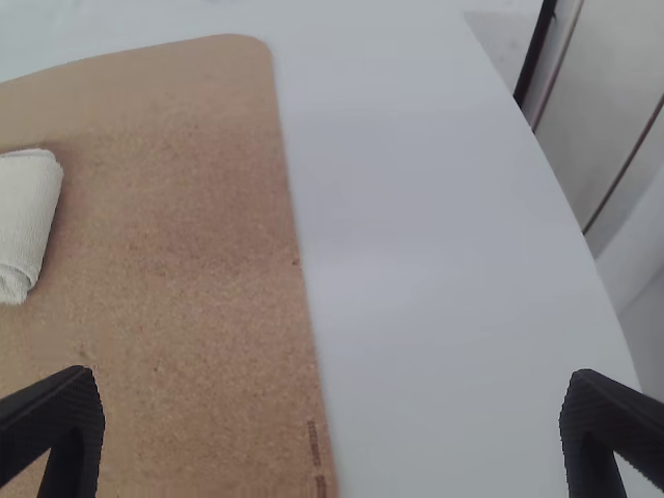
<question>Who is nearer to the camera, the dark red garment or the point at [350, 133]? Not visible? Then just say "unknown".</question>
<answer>unknown</answer>
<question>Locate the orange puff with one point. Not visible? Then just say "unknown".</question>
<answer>unknown</answer>
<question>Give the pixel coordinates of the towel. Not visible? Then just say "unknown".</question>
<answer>[25, 223]</answer>
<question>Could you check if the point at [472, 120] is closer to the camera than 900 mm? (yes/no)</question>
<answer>Yes</answer>
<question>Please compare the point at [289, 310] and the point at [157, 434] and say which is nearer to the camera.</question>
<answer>The point at [157, 434]</answer>
